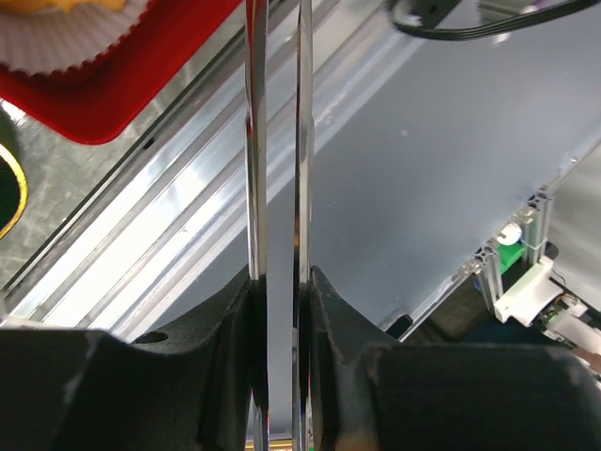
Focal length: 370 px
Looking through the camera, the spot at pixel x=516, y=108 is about 38.3 cm away.
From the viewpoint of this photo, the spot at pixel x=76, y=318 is 23.4 cm away.
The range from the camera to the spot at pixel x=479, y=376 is 3.2 cm.
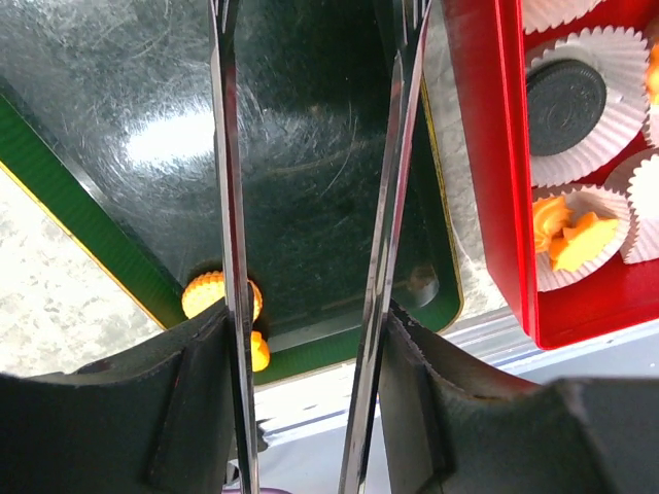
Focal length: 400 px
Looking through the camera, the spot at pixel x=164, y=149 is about 19.8 cm away.
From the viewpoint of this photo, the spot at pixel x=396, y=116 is 11.3 cm away.
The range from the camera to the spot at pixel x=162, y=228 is 22.6 cm.
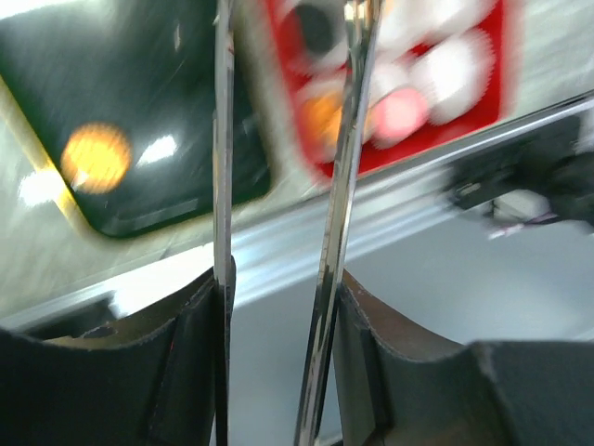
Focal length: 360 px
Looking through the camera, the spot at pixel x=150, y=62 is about 28.9 cm away.
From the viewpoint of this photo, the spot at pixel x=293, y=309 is 45.5 cm away.
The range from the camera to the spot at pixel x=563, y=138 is 45.2 cm.
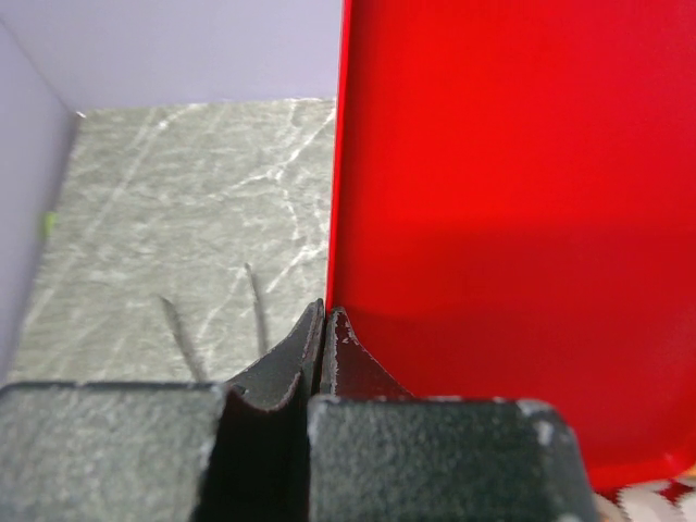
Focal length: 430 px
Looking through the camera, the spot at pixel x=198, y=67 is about 63.9 cm away.
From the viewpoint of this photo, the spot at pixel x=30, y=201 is 58.8 cm away.
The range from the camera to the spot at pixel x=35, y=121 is 61.0 cm.
